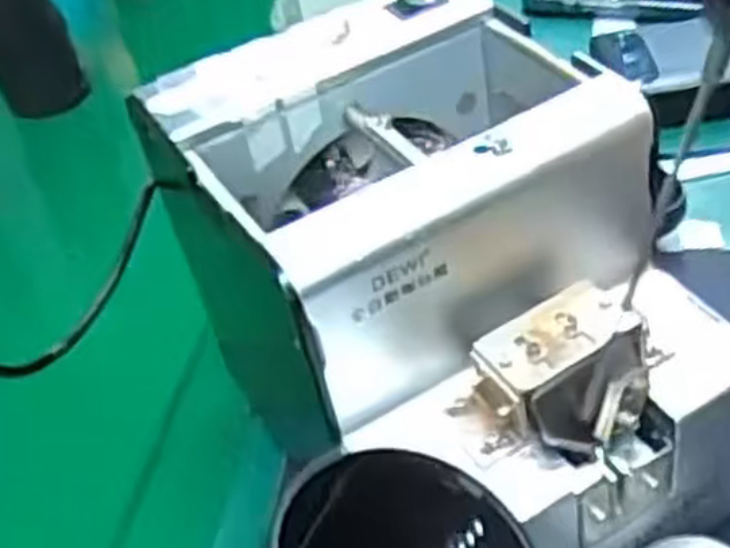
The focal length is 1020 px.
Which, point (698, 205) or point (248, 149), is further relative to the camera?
point (698, 205)

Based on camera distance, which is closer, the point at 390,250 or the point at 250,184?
the point at 390,250

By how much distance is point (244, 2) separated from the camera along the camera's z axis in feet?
3.32

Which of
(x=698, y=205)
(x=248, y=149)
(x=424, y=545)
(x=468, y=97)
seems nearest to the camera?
(x=424, y=545)

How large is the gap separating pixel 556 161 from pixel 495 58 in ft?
0.28

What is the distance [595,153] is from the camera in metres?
0.30

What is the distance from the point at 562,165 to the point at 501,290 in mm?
46

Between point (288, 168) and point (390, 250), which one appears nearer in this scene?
point (390, 250)

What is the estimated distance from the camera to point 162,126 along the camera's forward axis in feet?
1.09

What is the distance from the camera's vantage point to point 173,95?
0.34 meters

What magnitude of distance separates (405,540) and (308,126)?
0.16m

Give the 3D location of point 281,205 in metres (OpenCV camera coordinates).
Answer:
(-0.029, -0.024, 0.364)

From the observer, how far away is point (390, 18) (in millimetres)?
360

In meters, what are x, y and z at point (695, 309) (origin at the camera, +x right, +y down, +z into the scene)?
(0.107, 0.011, 0.319)

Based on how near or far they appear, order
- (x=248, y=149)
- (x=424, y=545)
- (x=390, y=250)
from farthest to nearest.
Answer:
(x=248, y=149), (x=390, y=250), (x=424, y=545)

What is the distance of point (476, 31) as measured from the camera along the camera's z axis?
0.36m

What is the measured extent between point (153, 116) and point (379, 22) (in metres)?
0.09

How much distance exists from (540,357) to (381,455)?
0.327 ft

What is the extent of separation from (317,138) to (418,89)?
0.139 feet

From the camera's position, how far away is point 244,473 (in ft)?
1.40

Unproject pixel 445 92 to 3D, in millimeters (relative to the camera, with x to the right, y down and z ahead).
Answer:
(30, -66, 369)

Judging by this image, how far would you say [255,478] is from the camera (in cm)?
42.0

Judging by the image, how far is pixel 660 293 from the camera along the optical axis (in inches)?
12.80
